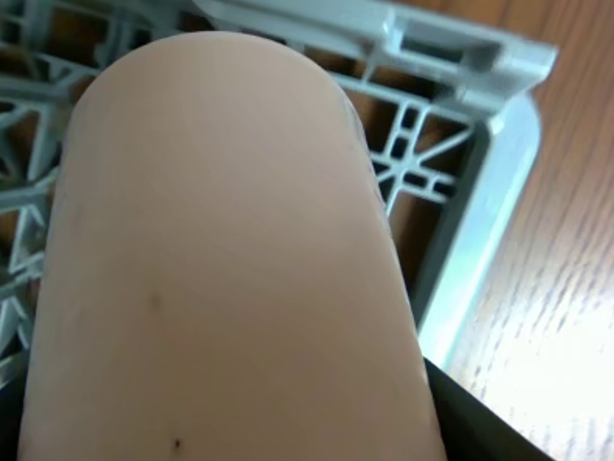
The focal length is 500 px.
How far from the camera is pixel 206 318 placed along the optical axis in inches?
2.62

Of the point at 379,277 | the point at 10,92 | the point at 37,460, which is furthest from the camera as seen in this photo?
the point at 10,92

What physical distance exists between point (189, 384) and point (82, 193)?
40 mm

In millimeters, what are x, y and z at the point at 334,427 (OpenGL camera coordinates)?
(3, -25, -65)

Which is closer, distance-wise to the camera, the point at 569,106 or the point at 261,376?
the point at 261,376

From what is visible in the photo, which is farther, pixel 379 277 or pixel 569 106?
pixel 569 106

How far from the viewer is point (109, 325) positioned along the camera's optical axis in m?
0.07

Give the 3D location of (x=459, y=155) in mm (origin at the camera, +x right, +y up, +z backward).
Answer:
(65, 32, -228)

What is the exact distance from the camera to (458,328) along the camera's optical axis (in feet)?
0.76

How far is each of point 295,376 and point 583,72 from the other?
221 mm

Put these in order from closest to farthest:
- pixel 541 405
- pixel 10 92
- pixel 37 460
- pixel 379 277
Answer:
pixel 37 460
pixel 379 277
pixel 10 92
pixel 541 405

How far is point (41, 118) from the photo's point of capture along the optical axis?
0.23 meters

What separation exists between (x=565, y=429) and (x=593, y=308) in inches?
2.41

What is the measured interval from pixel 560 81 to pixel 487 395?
0.15 m

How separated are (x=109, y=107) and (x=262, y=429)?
6.3 centimetres

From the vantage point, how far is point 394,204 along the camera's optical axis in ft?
0.78

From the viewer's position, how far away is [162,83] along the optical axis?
0.288ft

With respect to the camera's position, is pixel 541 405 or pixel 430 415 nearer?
pixel 430 415

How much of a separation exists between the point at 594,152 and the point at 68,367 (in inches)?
9.41

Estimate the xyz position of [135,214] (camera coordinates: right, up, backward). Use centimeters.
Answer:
(-2.6, 0.2, -7.4)

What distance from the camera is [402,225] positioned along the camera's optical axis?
241 millimetres

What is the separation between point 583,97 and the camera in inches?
9.19

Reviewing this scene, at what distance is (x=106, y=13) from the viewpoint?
0.734ft
